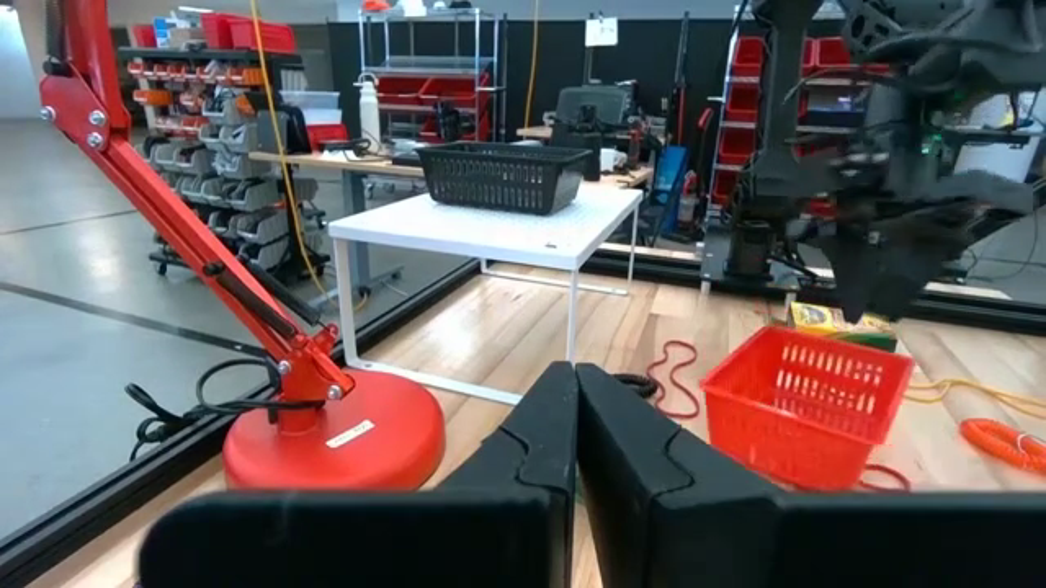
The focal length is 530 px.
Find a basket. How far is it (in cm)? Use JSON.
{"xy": [517, 178], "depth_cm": 49.0}
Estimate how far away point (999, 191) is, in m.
0.34
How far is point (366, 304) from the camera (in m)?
2.73
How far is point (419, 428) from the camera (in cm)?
36.3
